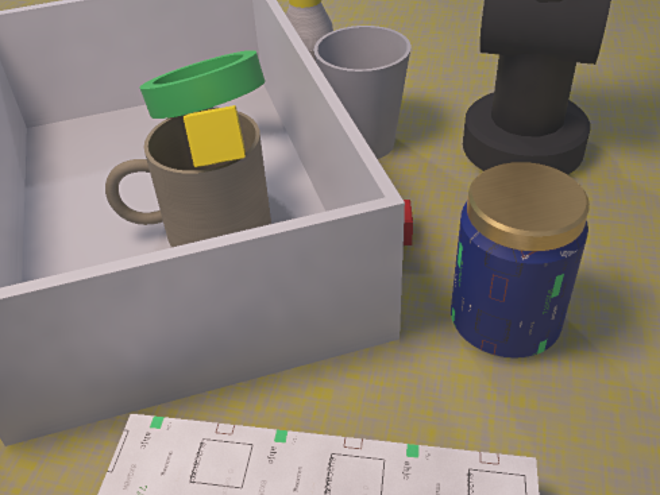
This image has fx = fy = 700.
Camera distance of the cube near <215, 135>?
Answer: 46.9 cm
Camera distance of the jar near <517, 258>?
Answer: 40.0 cm
Camera distance of the mug near <200, 192>?
Answer: 48.9 cm
Camera distance of the spot at pixel <146, 123>?
Answer: 68.7 cm
Camera distance of the spot at pixel <107, 390>?
Answer: 42.4 cm
Camera distance of the spot at pixel <311, 189>?
Answer: 59.8 cm
The spot at pixel <363, 490> — depth?
Answer: 36.8 cm
For the spot at pixel <521, 292> and the spot at pixel <37, 130>, whose distance to the camera is larger?
Answer: The spot at pixel <37, 130>
